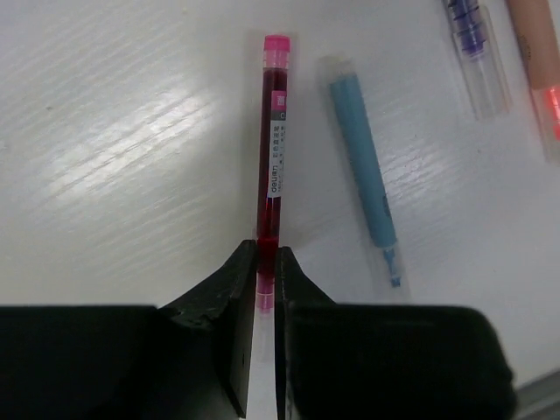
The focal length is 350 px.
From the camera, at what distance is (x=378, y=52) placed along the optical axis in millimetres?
137

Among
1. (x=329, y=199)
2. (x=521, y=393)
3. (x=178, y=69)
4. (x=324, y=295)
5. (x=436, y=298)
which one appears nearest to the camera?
(x=324, y=295)

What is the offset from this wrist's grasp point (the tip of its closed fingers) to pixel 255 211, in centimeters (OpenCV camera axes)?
(-0.5, -1.7, 0.4)

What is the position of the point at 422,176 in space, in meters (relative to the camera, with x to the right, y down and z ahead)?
(0.065, -0.017, 0.157)

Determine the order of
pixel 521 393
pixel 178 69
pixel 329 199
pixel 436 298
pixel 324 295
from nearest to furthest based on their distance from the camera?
pixel 324 295, pixel 178 69, pixel 329 199, pixel 436 298, pixel 521 393

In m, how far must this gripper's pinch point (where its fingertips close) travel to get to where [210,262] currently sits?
0.03

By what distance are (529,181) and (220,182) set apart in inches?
5.82

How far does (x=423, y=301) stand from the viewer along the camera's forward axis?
18.1 centimetres

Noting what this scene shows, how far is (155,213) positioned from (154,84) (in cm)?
5.3

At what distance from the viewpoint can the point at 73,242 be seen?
148mm

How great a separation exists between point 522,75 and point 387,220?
84mm

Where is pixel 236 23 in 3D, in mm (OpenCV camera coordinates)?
(-16, -71, 127)

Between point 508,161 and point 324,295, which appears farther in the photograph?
point 508,161

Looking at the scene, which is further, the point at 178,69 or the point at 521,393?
the point at 521,393

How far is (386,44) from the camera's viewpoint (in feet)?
0.45

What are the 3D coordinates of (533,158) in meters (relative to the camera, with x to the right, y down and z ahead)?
(0.120, -0.026, 0.161)

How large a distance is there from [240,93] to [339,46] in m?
0.04

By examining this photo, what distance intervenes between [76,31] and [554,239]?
0.781 ft

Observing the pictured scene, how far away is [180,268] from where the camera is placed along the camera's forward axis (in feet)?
0.52

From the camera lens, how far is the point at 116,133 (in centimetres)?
13.5

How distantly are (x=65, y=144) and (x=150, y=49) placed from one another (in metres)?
0.05

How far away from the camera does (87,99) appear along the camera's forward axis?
0.13 m

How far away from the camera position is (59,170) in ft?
0.45

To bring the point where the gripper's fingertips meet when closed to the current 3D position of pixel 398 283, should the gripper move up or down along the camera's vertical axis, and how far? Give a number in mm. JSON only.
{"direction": "down", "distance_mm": 19}

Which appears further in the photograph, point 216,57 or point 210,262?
point 210,262

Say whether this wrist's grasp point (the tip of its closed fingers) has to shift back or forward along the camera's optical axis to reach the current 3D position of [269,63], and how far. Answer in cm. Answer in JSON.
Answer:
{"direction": "back", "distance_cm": 2.3}

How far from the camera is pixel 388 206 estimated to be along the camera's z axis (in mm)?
155
